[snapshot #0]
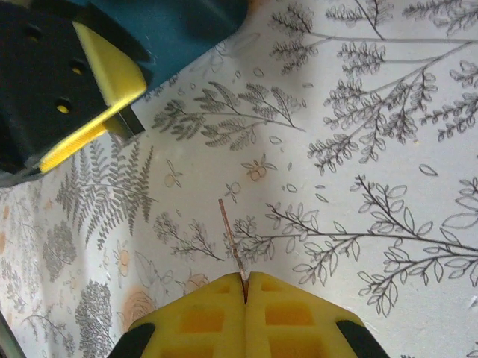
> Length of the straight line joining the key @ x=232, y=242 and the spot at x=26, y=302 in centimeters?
29.0
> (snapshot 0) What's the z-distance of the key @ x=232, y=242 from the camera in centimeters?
14.2
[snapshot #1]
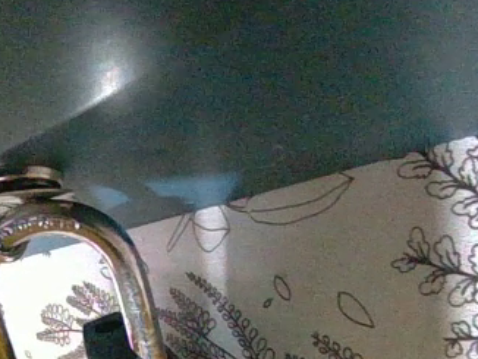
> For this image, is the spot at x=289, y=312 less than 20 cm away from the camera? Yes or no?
yes
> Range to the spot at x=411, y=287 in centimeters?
8.6
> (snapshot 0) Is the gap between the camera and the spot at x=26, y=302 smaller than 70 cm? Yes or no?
yes
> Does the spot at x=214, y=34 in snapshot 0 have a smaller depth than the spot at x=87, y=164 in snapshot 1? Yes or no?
no
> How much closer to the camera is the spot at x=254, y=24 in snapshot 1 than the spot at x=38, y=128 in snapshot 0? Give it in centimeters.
5.5
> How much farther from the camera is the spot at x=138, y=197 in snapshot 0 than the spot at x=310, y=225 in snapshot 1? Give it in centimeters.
9.9
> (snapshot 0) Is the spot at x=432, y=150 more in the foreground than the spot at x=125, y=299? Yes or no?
yes
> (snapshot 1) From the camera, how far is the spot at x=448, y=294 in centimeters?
8.3
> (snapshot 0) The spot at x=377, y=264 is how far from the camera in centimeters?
10.1
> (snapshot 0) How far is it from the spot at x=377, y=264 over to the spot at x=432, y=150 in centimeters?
4.2
